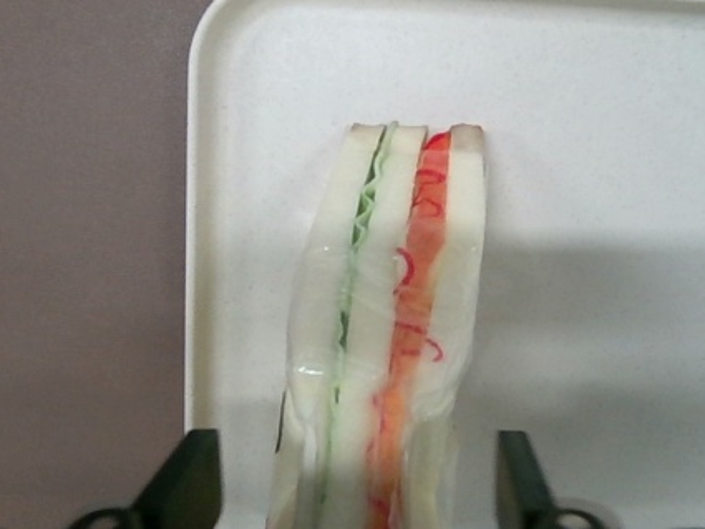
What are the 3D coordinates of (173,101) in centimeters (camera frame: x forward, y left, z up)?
(23.3, 6.3, 5.8)

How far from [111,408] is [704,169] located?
235 millimetres

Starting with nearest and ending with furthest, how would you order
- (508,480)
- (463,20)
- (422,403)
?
1. (508,480)
2. (422,403)
3. (463,20)

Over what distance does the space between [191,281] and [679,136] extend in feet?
0.58

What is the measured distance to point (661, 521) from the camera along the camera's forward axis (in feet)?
0.78

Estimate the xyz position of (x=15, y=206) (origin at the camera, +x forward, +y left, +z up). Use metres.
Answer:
(0.247, 0.123, 0.022)

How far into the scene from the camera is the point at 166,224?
241 millimetres

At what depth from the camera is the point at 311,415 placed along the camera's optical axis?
0.16 m

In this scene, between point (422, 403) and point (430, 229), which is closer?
point (422, 403)

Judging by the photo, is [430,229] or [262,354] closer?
[430,229]

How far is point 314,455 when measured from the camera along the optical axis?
153mm

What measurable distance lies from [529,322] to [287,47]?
13.0 cm

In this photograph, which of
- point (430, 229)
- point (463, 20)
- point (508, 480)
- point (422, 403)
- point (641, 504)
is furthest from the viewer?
point (641, 504)

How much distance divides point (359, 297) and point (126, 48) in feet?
0.43

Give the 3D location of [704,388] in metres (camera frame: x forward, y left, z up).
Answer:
(0.226, -0.129, -0.046)

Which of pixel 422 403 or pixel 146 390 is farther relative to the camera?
pixel 146 390

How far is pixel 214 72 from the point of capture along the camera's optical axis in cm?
22.5

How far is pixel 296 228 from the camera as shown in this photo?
0.765 ft

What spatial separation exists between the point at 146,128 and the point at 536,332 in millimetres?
158

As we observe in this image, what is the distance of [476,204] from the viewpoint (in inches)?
7.52

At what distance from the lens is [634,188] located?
8.55 inches

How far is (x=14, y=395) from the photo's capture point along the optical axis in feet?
0.85

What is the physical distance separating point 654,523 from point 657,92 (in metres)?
0.16
